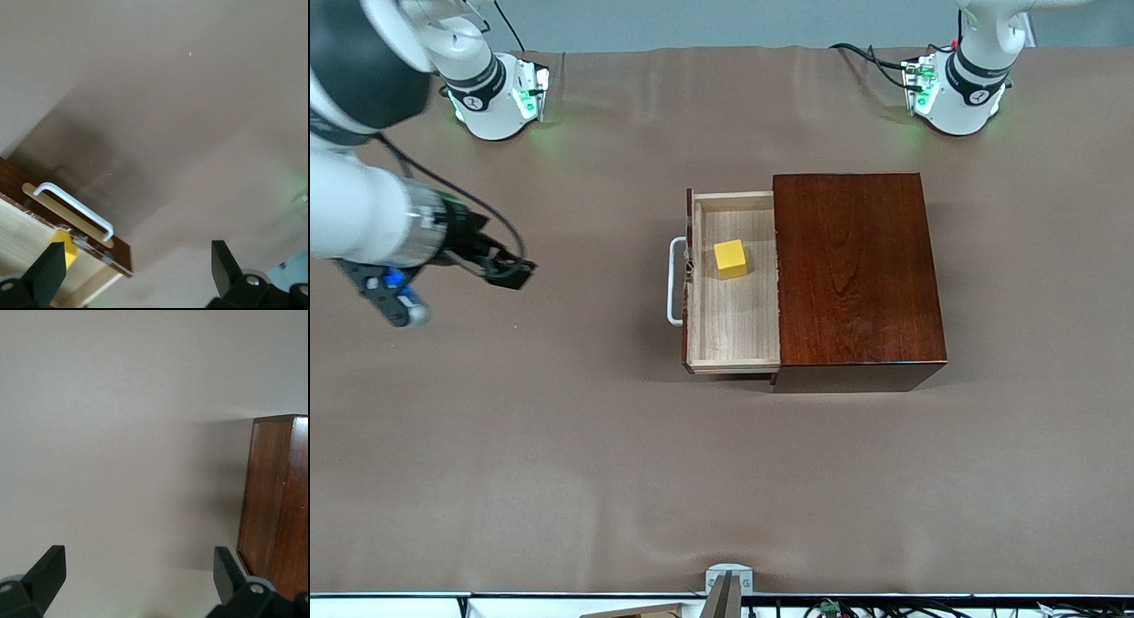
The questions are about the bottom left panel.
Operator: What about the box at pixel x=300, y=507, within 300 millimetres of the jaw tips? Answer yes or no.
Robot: No.
